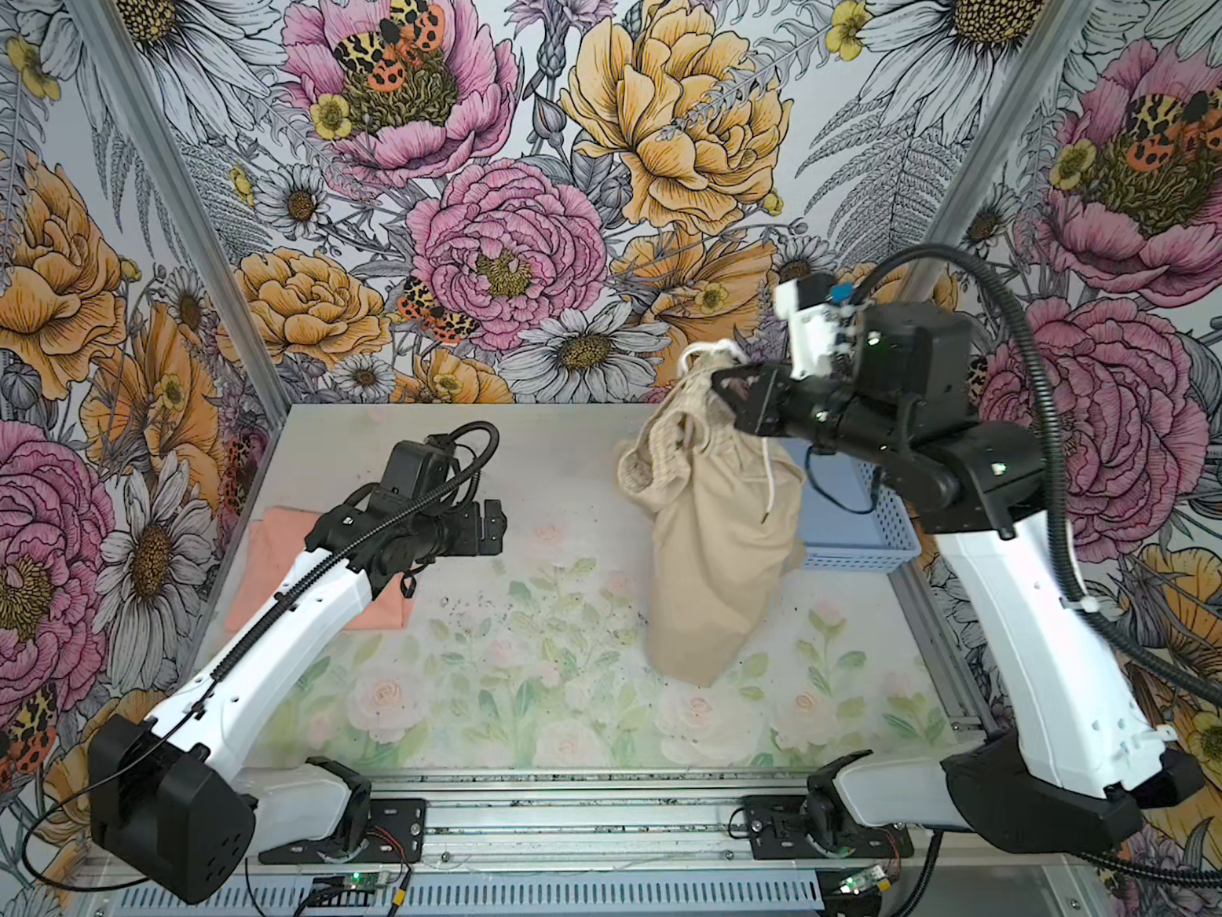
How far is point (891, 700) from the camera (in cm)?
86.2
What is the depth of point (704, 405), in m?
0.602
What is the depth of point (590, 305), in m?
1.090
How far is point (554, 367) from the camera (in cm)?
120.3
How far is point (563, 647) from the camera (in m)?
0.913
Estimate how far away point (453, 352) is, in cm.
117.0
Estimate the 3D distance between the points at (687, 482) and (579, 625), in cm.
35.3
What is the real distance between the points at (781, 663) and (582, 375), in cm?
64.3
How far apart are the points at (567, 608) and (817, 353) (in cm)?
57.7
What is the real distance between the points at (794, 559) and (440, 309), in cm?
73.3
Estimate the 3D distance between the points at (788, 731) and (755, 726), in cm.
4.4
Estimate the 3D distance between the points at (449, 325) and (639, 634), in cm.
64.6
